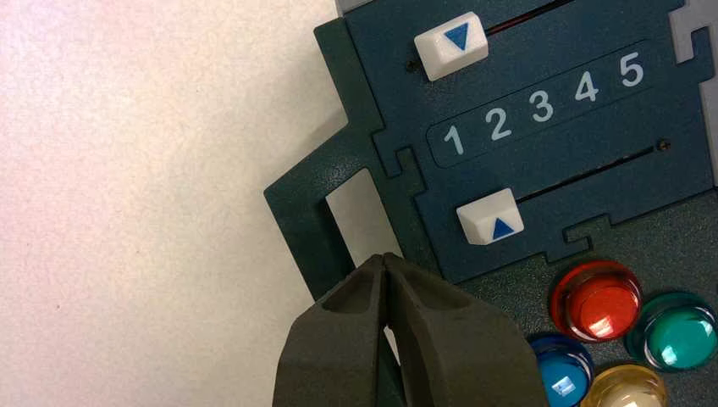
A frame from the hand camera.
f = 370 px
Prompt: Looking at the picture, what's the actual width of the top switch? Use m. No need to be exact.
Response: about 0.02 metres

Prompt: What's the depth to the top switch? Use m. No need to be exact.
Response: about 0.10 metres

